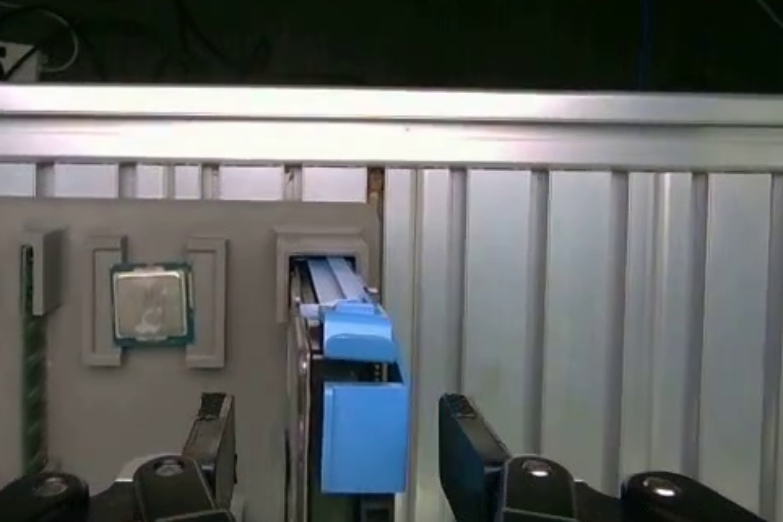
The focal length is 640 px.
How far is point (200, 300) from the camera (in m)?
0.293
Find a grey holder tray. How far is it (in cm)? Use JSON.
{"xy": [12, 234], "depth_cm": 29.9}
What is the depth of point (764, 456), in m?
0.318
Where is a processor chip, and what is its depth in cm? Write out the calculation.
Pixel: (151, 304)
Edges: (150, 266), (153, 344)
Size in the image = √((153 - 150)² + (344 - 266)²) = 78 px
Actual size ≈ 3.6 cm
Distance from the camera = focal length · actual size / size in the image = 640 · 3.6 / 78 = 29.5 cm
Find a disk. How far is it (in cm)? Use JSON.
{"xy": [363, 430], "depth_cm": 15.2}
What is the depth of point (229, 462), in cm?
13.4
